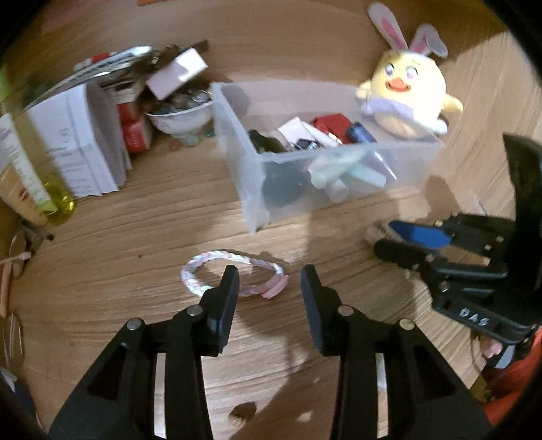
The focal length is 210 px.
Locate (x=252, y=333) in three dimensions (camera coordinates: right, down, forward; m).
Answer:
(-0.012, 0.078, 0.126)

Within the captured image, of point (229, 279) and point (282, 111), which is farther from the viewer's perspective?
point (282, 111)

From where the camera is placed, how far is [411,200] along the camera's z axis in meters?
0.22

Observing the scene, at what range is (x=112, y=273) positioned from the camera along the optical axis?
0.448ft

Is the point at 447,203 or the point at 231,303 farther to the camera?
the point at 447,203

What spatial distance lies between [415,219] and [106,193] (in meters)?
0.36

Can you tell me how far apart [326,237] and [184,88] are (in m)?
0.25

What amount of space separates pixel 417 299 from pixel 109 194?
338mm

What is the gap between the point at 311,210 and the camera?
0.625ft

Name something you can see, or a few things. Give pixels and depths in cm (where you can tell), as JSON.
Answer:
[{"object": "pink-and-white braided bracelet", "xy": [203, 261]}, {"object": "clear plastic bin", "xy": [342, 154]}, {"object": "eraser", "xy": [374, 234], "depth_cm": 15.6}]

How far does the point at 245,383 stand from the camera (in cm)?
10.3

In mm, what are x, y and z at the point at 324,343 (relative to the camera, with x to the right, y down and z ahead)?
(20, 46, 66)

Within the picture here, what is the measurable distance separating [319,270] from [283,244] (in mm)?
37

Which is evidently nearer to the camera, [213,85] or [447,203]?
[213,85]

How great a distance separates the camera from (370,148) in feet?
0.46

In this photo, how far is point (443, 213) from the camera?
21.3cm

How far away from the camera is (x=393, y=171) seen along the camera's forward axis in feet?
0.62

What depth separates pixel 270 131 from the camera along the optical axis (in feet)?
0.90
